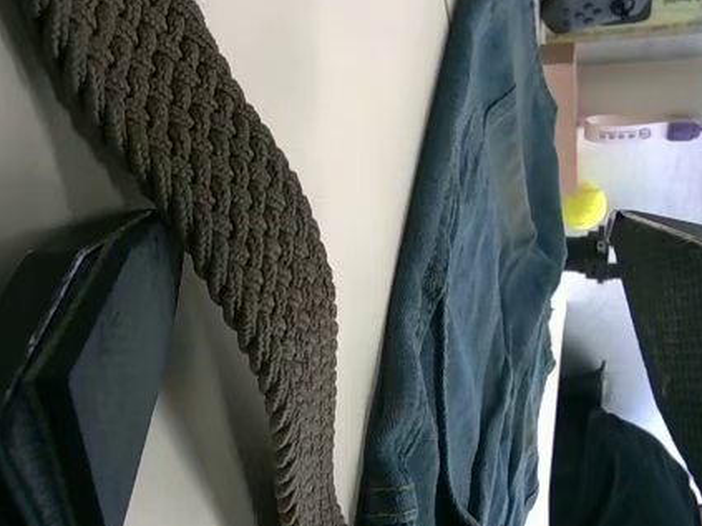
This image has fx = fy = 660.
In the real scene, the point at <52, 254> and the belt at pixel <193, 214> are separated by 1.9 centimeters, point to point.
Of the two, the point at <372, 369> and the point at <52, 254>, the one nearest the camera is the point at <52, 254>.
The segment joining the point at <40, 171> and the point at <143, 390> has a length of 3.2 centimeters.
The nearer to the camera, of the point at <409, 180> and the point at <686, 282>, is the point at <686, 282>.
The camera is separated from the belt at pixel <193, 214> by 8.2 centimeters.
From where the picture was taken, the point at <40, 171> is about 8.2 centimeters away.
